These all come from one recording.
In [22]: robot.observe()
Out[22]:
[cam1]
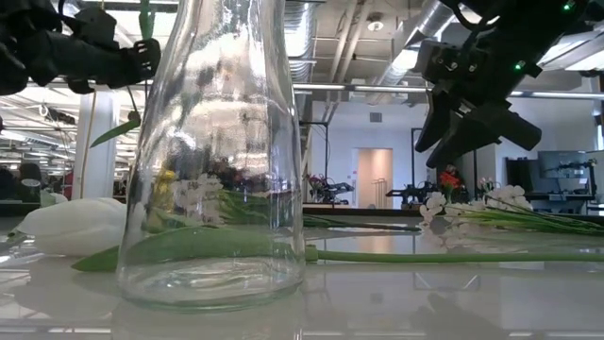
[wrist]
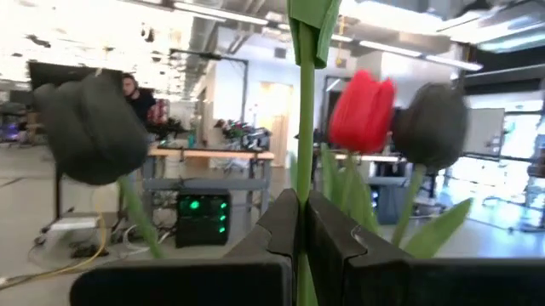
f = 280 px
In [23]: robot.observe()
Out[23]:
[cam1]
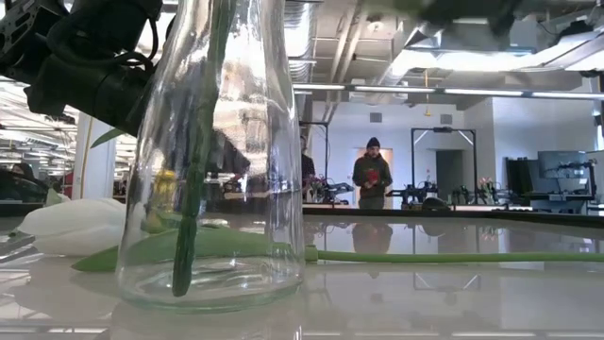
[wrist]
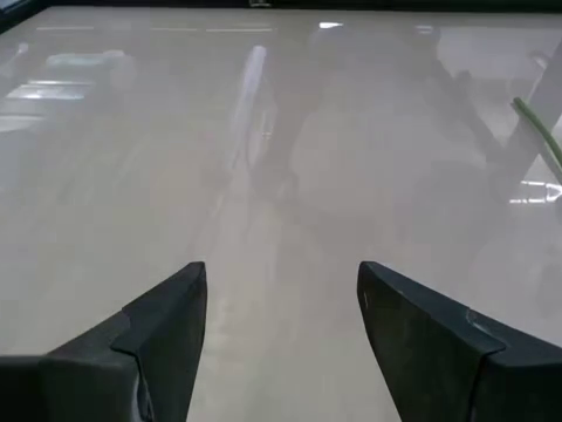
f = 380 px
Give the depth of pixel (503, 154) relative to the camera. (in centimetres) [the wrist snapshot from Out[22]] 419
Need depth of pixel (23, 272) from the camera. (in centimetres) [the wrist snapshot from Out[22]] 192
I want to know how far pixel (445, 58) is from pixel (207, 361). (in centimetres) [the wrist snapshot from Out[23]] 37
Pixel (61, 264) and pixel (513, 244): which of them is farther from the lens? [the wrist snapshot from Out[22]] pixel (513, 244)
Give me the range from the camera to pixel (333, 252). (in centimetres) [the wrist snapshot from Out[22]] 7
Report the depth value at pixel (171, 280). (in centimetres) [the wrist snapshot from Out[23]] 9
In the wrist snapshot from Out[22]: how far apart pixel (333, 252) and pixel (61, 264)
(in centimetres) 268
